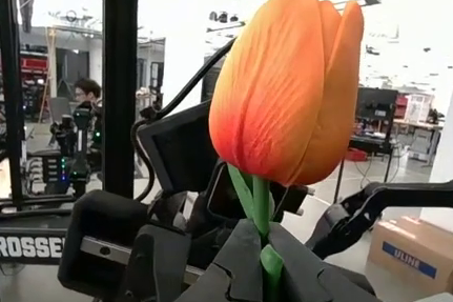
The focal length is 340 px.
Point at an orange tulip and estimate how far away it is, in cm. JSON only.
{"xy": [286, 89], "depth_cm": 8.3}
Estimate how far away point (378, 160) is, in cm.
421.3
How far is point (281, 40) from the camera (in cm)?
8.2
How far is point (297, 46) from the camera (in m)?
0.081
